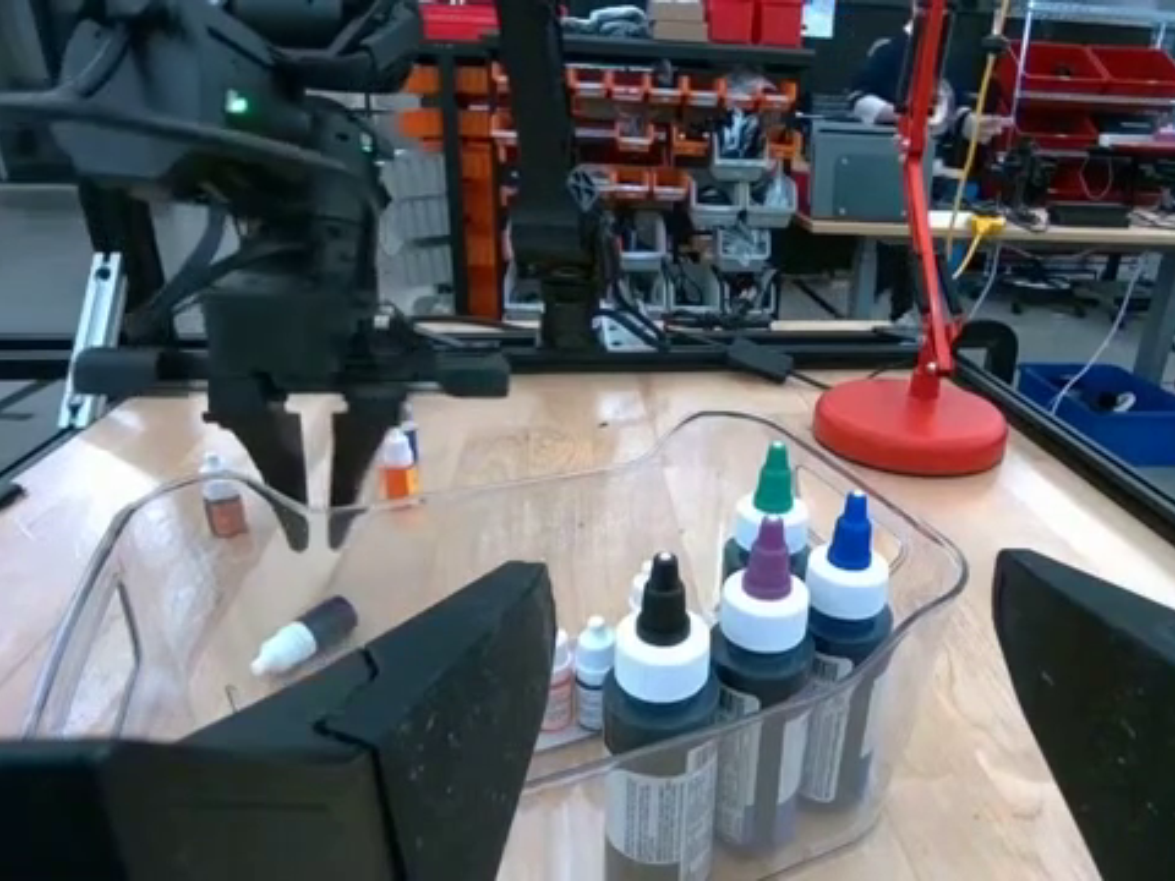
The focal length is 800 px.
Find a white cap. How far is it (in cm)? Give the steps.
Location: (662, 671)
Endpoints: (615, 658), (708, 658)
Span in pixels = 708 - 615 = 93 px
Real span ≈ 2.6 cm
Depth = focal length × real span / span in pixels = 800 × 2.6 / 93 = 22.4 cm
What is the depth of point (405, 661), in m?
0.071
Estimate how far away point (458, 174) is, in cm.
241.3
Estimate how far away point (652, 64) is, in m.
2.136
